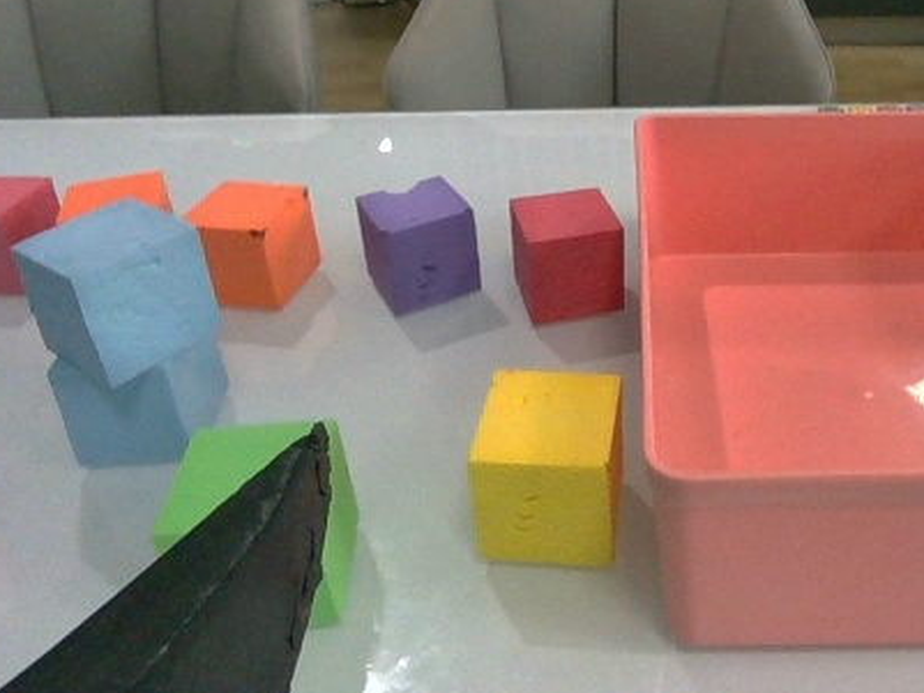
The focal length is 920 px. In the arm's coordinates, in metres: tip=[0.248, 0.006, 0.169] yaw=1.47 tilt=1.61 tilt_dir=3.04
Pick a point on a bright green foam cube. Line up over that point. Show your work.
Bright green foam cube: at (224, 459)
Where the gripper would land: below the image
Offset right in the image ≈ -0.172 m
Offset up in the image ≈ 0.217 m
Image right, in the arm's axes = (cos(yaw), sin(yaw)) = (cos(1.47), sin(1.47)) = (0.101, 0.995)
Image up, in the arm's axes = (-sin(yaw), cos(yaw)) = (-0.995, 0.101)
Move = offset right × image right + offset up × image up = -0.172 × (0.101, 0.995) + 0.217 × (-0.995, 0.101) = (-0.233, -0.149) m
Goal = tip + move = (0.248, 0.006) + (-0.233, -0.149) = (0.015, -0.143) m
Distance to move = √((-0.233)² + (-0.149)²) = 0.277 m
Lined up to begin with (within 0.02 m)? 0.277 ≥ 0.02, so no
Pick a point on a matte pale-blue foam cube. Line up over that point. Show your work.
Matte pale-blue foam cube: at (118, 286)
Where the gripper would land: below the image
Offset right in the image ≈ -0.231 m
Offset up in the image ≈ 0.277 m
Image right, in the arm's axes = (cos(yaw), sin(yaw)) = (cos(1.47), sin(1.47)) = (0.101, 0.995)
Image up, in the arm's axes = (-sin(yaw), cos(yaw)) = (-0.995, 0.101)
Move = offset right × image right + offset up × image up = -0.231 × (0.101, 0.995) + 0.277 × (-0.995, 0.101) = (-0.299, -0.202) m
Goal = tip + move = (0.248, 0.006) + (-0.299, -0.202) = (-0.051, -0.196) m
Distance to move = √((-0.299)² + (-0.202)²) = 0.361 m
Lined up to begin with (within 0.02 m)? 0.361 ≥ 0.02, so no
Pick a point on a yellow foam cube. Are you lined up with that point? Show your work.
Yellow foam cube: at (547, 438)
Where the gripper would land: below the image
Offset right in the image ≈ -0.037 m
Offset up in the image ≈ 0.227 m
Image right, in the arm's axes = (cos(yaw), sin(yaw)) = (cos(1.47), sin(1.47)) = (0.101, 0.995)
Image up, in the arm's axes = (-sin(yaw), cos(yaw)) = (-0.995, 0.101)
Move = offset right × image right + offset up × image up = -0.037 × (0.101, 0.995) + 0.227 × (-0.995, 0.101) = (-0.230, -0.014) m
Goal = tip + move = (0.248, 0.006) + (-0.230, -0.014) = (0.018, -0.008) m
Distance to move = √((-0.230)² + (-0.014)²) = 0.230 m
Lined up (within 0.02 m)? 0.230 ≥ 0.02, so no
